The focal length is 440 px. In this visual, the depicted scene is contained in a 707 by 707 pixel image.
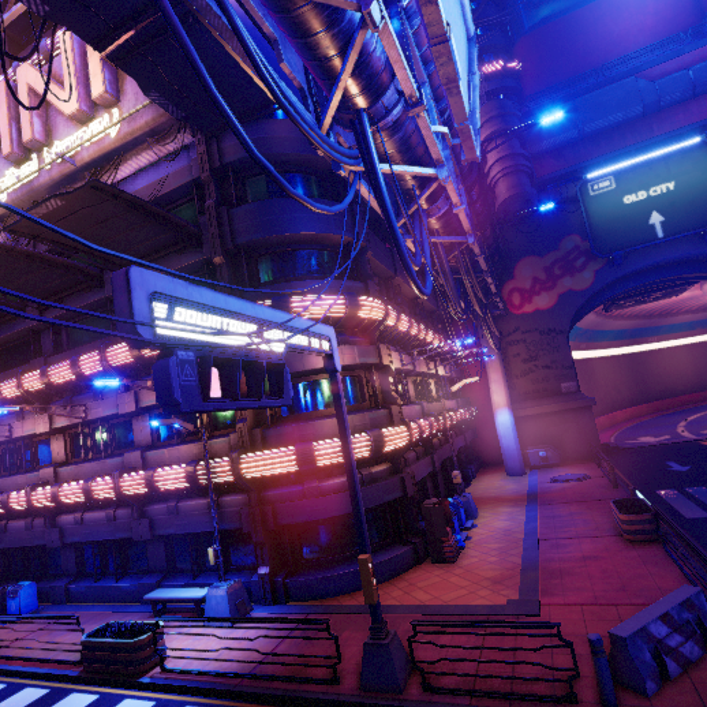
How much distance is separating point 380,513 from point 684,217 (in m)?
27.6

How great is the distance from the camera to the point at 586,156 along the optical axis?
32979 mm

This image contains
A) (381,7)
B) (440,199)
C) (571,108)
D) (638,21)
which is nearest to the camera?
(381,7)

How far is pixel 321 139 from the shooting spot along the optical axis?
7943 mm

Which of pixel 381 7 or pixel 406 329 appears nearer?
pixel 381 7

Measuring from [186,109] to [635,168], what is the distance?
28552 millimetres

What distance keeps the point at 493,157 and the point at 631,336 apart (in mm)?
35735

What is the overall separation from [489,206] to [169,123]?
1574cm

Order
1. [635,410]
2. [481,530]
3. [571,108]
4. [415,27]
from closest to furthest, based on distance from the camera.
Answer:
[415,27] → [481,530] → [571,108] → [635,410]

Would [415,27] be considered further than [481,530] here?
No

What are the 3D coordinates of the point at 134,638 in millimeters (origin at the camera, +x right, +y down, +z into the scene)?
(-5505, 7164, 10610)

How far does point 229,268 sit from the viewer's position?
15193mm

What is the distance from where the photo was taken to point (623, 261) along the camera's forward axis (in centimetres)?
2970

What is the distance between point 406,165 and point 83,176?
14.4m

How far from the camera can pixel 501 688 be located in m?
7.68

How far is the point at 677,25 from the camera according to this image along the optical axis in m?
38.9

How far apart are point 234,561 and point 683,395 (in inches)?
2428

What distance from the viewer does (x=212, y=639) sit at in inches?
455

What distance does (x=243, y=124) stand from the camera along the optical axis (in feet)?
51.0

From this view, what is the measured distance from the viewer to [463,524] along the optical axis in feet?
58.6

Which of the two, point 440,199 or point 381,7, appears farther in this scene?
point 440,199

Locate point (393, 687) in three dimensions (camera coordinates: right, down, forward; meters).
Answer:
(0.76, 6.31, 8.03)

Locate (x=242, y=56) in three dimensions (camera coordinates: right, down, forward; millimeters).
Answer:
(-1664, -4409, 6646)
